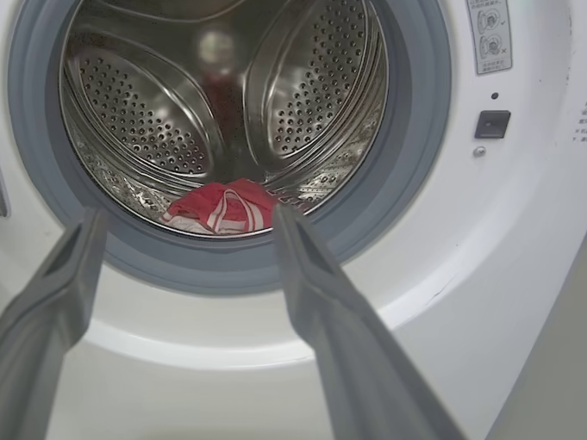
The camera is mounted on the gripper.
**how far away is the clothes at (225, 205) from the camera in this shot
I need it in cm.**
Around 56.5 centimetres.

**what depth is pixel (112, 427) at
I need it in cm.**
Around 46.9 centimetres.

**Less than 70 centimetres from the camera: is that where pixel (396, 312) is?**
Yes.

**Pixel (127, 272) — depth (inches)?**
Around 15.0 inches.

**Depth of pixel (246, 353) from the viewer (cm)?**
Around 44.7 centimetres.

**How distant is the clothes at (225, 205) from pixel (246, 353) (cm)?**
Around 20.1 centimetres.

